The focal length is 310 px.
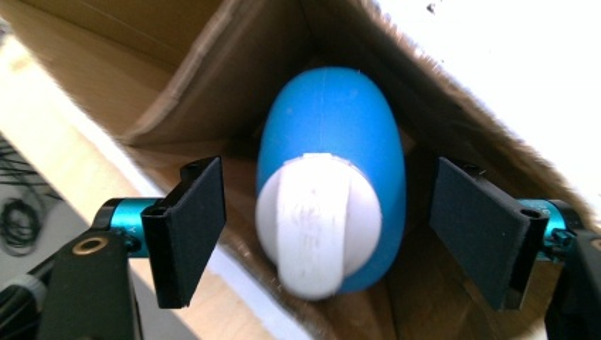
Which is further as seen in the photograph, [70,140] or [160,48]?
[70,140]

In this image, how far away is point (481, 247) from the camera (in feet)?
0.26

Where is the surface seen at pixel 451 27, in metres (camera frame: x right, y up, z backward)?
(0.121, 0.112, -0.241)

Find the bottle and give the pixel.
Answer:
[333, 149]

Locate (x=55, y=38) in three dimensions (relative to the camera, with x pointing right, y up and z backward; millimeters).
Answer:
(-109, 59, -137)

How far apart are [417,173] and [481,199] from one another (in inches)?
7.17

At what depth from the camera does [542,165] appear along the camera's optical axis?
3.60 inches

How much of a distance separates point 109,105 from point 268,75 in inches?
3.53

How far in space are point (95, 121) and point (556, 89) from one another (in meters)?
0.30

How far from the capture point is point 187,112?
129 millimetres

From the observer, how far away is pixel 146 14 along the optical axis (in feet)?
0.64

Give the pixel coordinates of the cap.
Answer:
(316, 216)

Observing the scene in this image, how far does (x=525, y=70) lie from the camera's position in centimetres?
23.4

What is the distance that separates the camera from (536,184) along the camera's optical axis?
0.10 m

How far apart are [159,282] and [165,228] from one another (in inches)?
0.57

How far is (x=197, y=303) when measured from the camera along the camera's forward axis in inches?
12.01

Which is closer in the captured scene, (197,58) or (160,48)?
(197,58)

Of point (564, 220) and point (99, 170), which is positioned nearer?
point (564, 220)

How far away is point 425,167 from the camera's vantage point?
9.89 inches
